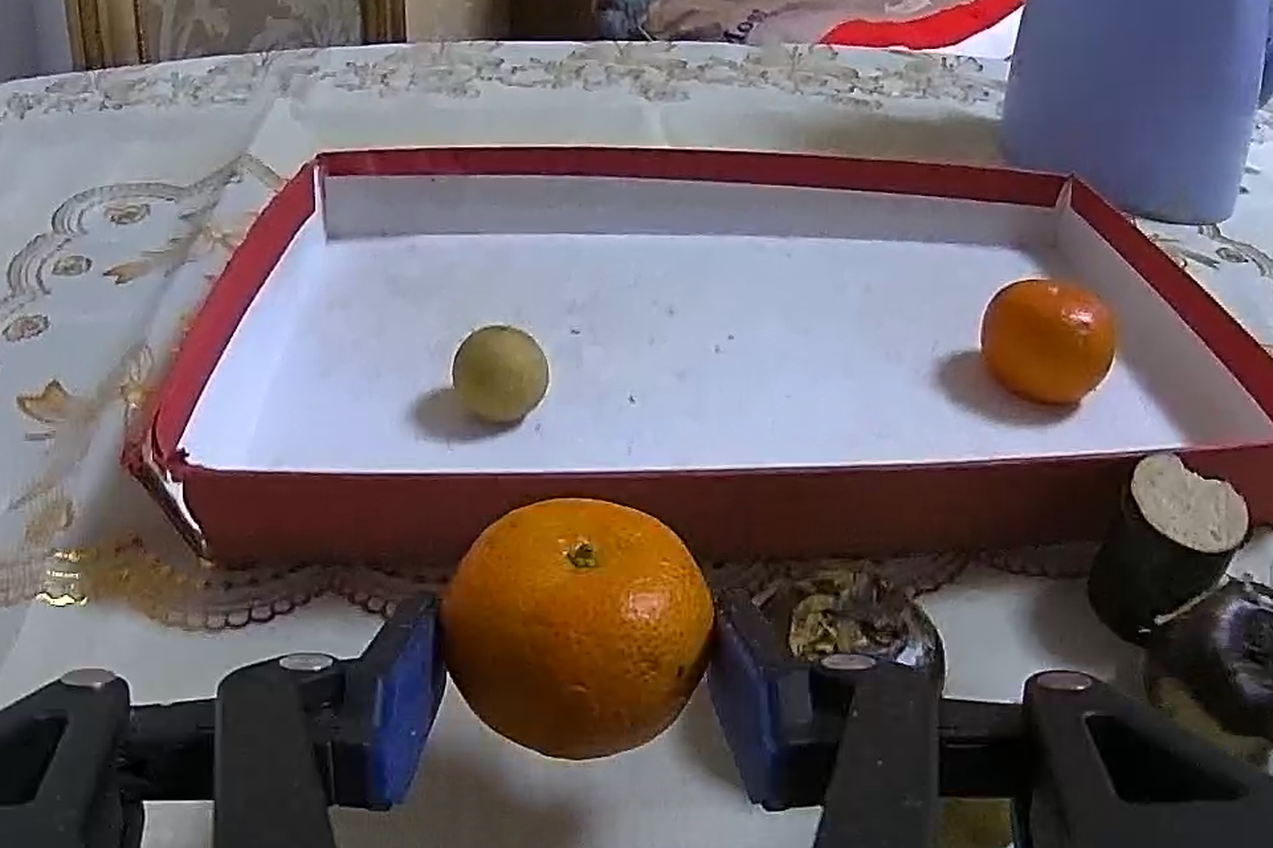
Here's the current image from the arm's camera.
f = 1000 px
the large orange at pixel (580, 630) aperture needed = 0.039 m
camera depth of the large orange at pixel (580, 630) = 0.131 m
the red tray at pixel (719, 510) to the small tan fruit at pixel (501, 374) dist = 0.078 m
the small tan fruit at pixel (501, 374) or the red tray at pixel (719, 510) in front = The red tray
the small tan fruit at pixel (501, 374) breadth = 0.027 m
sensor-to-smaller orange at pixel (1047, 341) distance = 0.278 m
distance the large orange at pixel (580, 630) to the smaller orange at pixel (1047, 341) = 0.210 m
